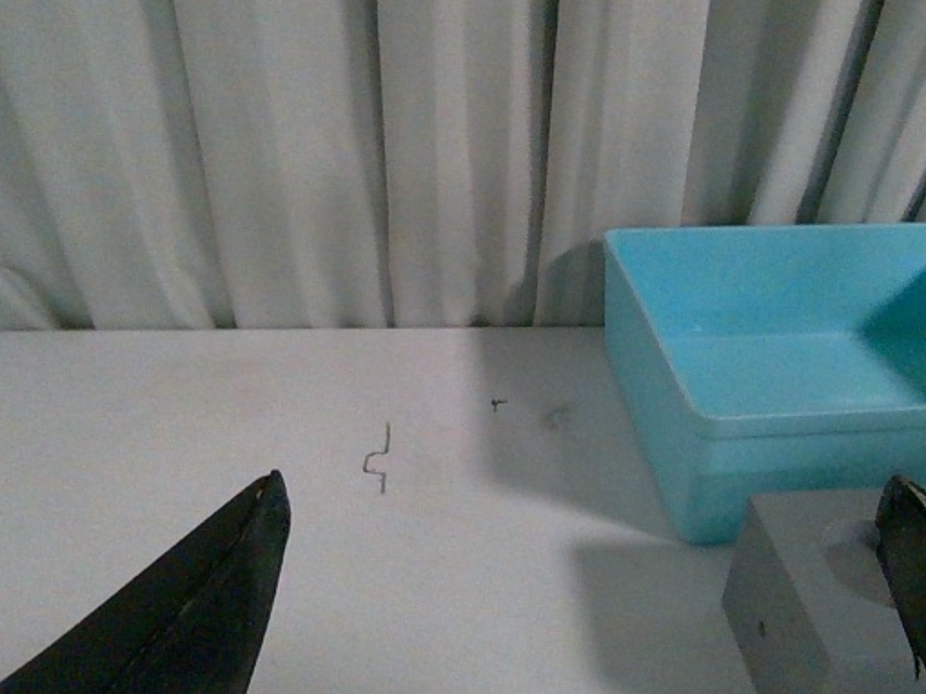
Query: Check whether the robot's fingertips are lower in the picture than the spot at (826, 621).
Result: No.
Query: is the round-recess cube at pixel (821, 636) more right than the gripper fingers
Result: Yes.
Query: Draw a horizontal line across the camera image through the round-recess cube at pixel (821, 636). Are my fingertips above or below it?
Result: The fingertips appear above the round-recess cube at pixel (821, 636) in the camera image.
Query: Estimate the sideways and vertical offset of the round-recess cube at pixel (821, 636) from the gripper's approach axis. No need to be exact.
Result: Shift 0.12 m right and 0.18 m down.
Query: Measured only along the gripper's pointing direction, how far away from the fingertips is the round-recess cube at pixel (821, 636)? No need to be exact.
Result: The round-recess cube at pixel (821, 636): 0.11 m.
